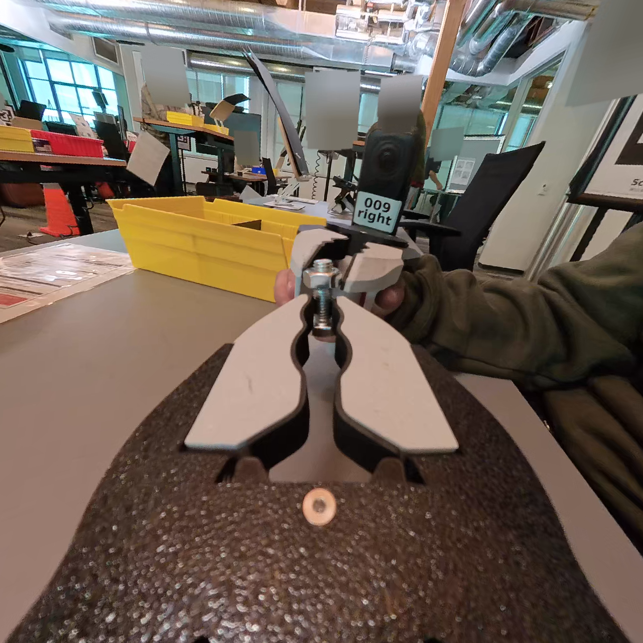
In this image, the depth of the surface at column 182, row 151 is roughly 3.838 m.
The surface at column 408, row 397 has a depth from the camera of 0.075 m.
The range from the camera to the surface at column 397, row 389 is 0.077 m.
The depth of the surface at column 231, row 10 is 4.271 m.
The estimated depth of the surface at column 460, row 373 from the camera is 0.319 m.
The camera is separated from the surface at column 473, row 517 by 0.048 m.
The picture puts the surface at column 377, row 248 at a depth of 0.183 m.
